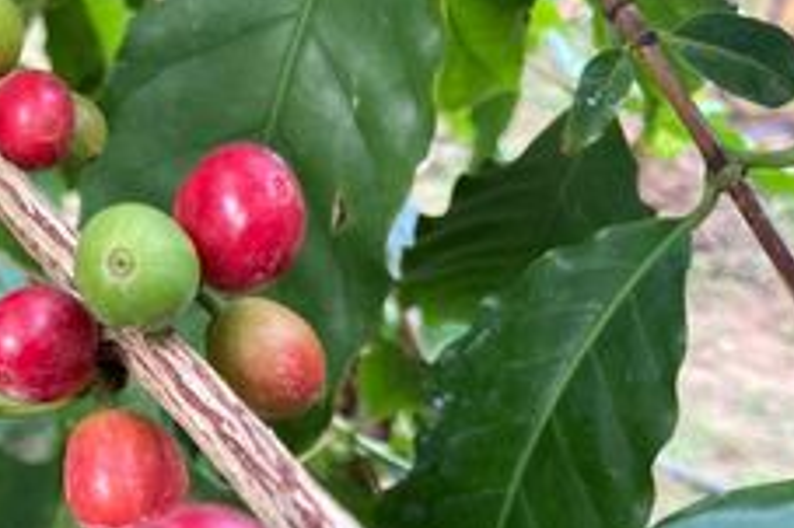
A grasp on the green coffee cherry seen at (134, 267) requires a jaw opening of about 1.2 centimetres.
